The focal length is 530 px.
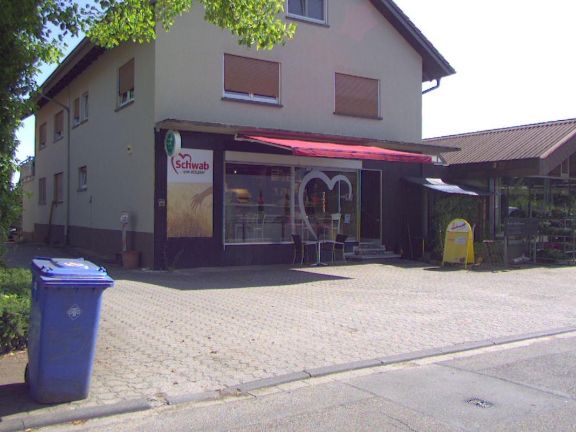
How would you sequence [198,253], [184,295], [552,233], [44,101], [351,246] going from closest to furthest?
[184,295] < [198,253] < [351,246] < [552,233] < [44,101]

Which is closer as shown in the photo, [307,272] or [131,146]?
[307,272]

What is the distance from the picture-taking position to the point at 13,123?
7069 mm

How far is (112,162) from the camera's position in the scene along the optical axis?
1568cm

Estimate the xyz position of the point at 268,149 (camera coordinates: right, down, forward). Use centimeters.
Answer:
(-58, -186, 1540)

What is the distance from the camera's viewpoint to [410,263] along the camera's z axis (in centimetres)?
1585

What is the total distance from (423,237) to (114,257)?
35.3 feet

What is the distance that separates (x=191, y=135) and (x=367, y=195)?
274 inches

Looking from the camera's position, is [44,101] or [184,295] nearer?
[184,295]

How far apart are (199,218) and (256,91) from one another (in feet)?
13.4

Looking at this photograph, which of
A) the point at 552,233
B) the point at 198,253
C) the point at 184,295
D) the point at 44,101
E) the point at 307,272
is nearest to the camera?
the point at 184,295

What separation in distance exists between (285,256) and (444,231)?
15.5ft

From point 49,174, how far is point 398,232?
15.3m

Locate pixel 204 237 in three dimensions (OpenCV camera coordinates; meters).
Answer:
(-2.26, 0.55, 14.20)

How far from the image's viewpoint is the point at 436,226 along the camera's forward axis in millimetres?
17404

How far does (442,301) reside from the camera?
9989 mm

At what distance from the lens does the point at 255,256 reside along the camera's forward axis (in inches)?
599

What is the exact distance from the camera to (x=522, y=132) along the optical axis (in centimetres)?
2009

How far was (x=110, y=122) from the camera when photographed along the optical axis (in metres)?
15.9

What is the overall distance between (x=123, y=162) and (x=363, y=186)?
322 inches

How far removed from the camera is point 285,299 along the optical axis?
9.62 meters

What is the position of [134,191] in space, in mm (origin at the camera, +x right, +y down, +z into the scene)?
(-4278, -659, 14278)

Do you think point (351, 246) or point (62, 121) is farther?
point (62, 121)
